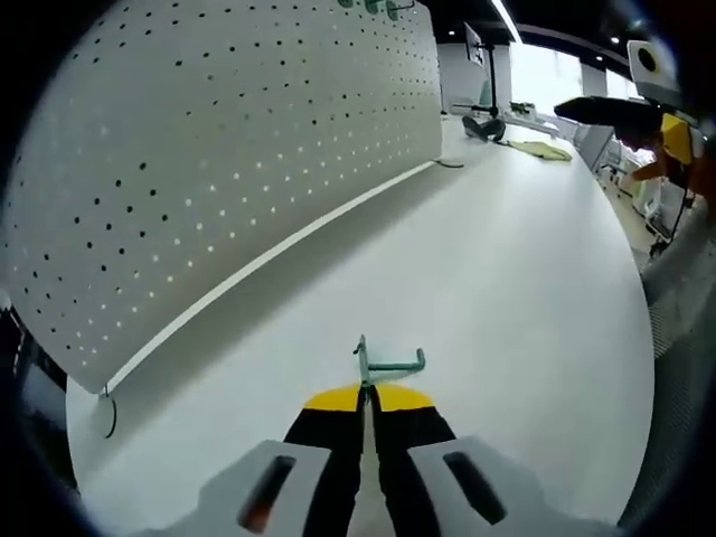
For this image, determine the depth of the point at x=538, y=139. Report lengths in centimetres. 80.0 centimetres
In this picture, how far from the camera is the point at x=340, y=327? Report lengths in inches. 6.8 inches
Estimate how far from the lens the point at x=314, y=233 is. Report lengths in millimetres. 278 millimetres
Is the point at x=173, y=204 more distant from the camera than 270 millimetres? no
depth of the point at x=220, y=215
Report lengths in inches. 7.4 inches
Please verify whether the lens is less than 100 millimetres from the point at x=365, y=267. no
